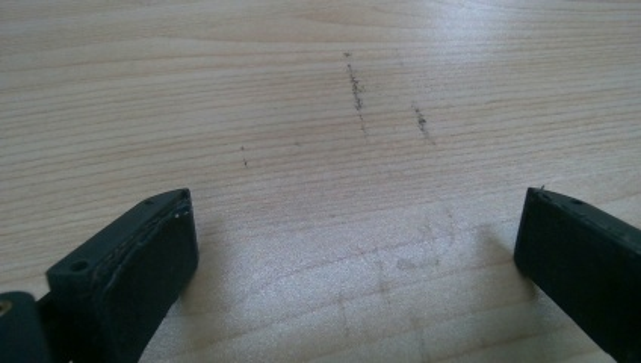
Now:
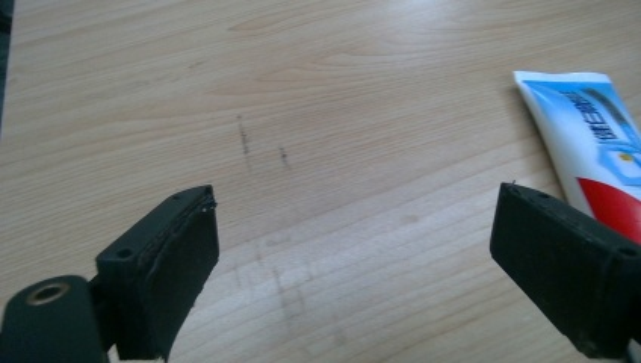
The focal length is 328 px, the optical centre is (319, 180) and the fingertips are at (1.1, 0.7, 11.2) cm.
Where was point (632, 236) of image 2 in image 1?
out of view
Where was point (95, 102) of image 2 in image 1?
[130, 7]
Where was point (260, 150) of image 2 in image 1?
[382, 107]
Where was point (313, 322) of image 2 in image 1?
out of view
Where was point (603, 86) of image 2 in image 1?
out of view
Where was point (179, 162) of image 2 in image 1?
[249, 107]
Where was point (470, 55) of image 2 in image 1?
out of view
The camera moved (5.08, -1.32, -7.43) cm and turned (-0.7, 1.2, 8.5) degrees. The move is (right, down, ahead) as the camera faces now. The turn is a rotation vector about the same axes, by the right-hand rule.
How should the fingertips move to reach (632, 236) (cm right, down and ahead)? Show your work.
Match in image 1: out of view, so can't triangulate
Depth by eye ~ 13.9 cm
Right of the camera = (x - centre x) * depth / focal length = (632 - 319) * 13.9 / 328 = 13.3 cm
Down from the camera = (y - centre y) * depth / focal length = (236 - 180) * 13.9 / 328 = 2.4 cm
Offset = (right, down, depth) - fingertips = (13.3, 2.4, 13.9) - (1.1, 0.7, 11.2) = (12.2, 1.7, 2.7) cm
Would the fingertips close on that exact spot? no
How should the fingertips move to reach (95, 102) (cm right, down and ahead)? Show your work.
Match in image 1: (130, 7)
Lens distortion: small
Without the rotation = (130, 7) rotated by (0.7, -1.2, -8.5) degrees = (95, 31)
Shift in y = 31 - 102 = -71 px
Pixels from centre = 31 - 180 = -149 px
Depth = (focal length * move down - pixels from centre * move ahead) / shift = (328 * (-1.32) - (-149) * (-7.43)) / (-71) = (-432.96 - 1107.07) / (-71) = -1540.03 / (-71) = 21.7 cm
Right of the camera ~ -14.9 cm
Down from the camera ~ -5.3 cm
Offset = (right, down, depth) - fingertips = (-14.9, -5.3, 21.7) - (1.1, 0.7, 11.2) = (-16.0, -6.0, 10.5) cm
Would the fingertips close on that exact spot? no
